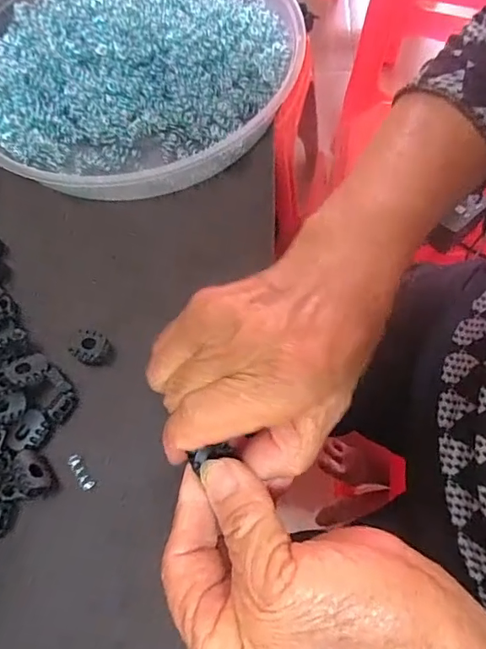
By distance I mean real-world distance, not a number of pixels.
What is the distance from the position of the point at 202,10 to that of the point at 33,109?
0.135 m

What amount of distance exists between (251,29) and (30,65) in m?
0.155

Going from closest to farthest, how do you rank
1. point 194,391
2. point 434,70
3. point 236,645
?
point 236,645 → point 194,391 → point 434,70

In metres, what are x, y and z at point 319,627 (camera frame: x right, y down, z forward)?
(0.024, 0.095, 0.163)

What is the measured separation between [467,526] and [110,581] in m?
0.249

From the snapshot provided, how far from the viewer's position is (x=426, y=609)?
170 millimetres

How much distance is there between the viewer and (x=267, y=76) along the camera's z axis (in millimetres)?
340

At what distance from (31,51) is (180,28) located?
0.350 ft

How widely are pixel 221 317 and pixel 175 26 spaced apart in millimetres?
242

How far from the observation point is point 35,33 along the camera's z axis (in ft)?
1.180

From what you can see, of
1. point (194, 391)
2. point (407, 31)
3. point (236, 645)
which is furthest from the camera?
point (407, 31)

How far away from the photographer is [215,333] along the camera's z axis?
20.2cm

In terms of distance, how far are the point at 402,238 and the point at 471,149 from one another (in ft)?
0.252

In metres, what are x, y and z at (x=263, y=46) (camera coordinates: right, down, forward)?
(0.015, -0.188, 0.342)

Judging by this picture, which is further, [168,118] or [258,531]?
[168,118]

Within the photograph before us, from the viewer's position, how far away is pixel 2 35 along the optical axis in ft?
1.205

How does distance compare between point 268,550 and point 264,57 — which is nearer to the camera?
point 268,550

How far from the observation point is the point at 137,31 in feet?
1.124

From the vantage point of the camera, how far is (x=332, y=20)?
1581 millimetres

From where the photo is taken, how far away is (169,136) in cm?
34.8

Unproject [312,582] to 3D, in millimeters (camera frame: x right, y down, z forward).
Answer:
(23, 84, 169)

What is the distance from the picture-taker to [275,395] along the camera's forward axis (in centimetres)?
18.5

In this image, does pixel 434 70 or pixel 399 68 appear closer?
pixel 434 70
